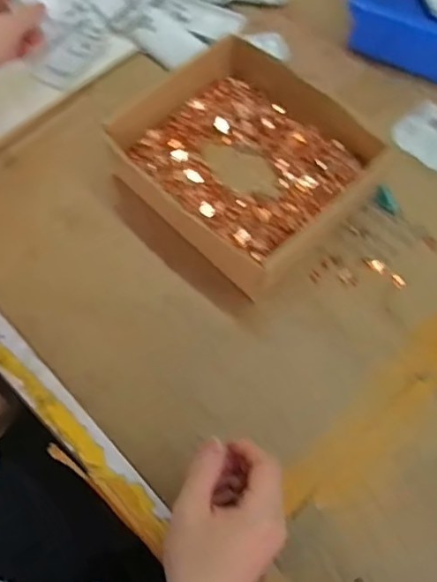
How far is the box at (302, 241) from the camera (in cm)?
54.4
